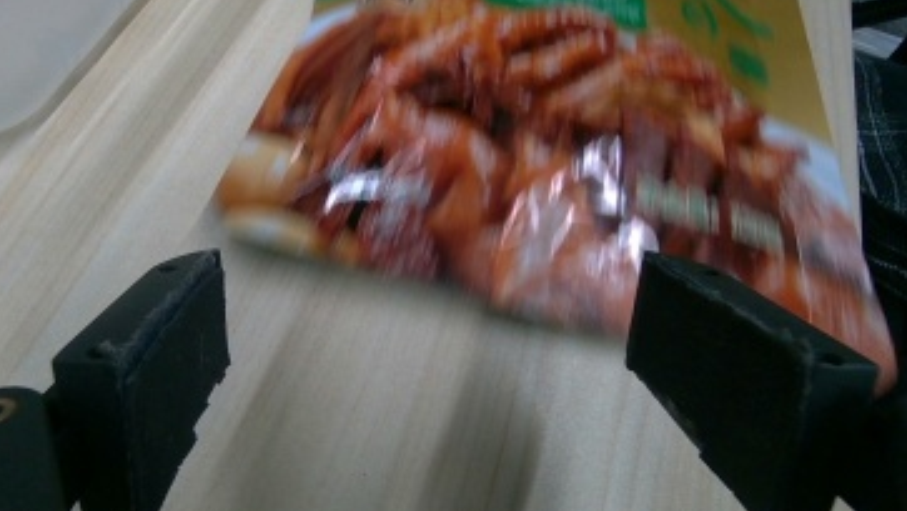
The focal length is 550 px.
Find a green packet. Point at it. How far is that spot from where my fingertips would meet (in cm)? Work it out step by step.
Where the fingertips would meet: at (427, 284), depth ~ 11.4 cm
Green packet: at (542, 116), depth ~ 15.4 cm
Forward = object depth - fingertip depth = 15.4 - 11.4 = 4.0 cm
Right of the fingertips ~ 3.6 cm
Down from the fingertips ~ -4.5 cm
Straight-line distance = sqrt(forward**2 + right**2 + down**2) = sqrt(4.0**2 + 3.6**2 + (-4.5)**2) = 7.0 cm
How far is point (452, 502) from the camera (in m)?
0.116
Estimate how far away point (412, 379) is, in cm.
12.6
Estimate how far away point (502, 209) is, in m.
0.141
